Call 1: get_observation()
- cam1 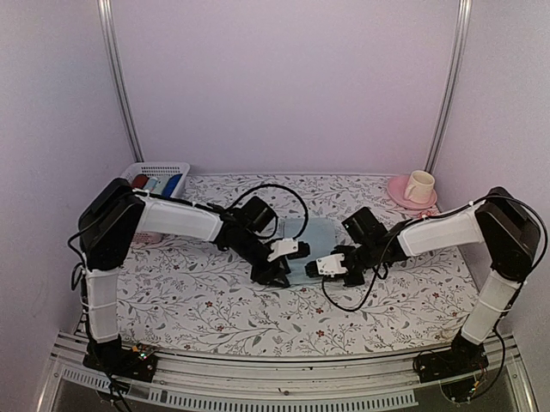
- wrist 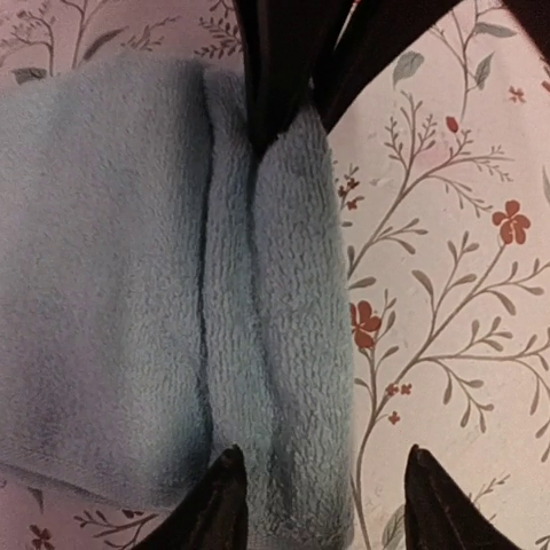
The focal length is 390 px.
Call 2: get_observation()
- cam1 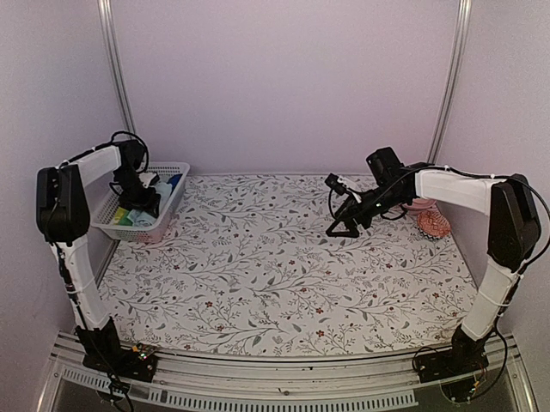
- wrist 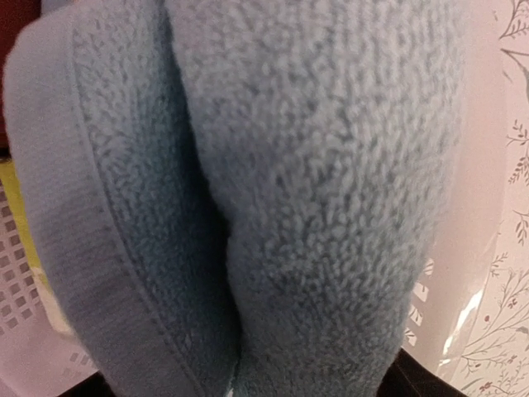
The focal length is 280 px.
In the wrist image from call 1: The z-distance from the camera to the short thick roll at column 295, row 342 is 0.096 metres.
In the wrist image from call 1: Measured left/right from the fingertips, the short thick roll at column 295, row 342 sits 0.008 metres left.
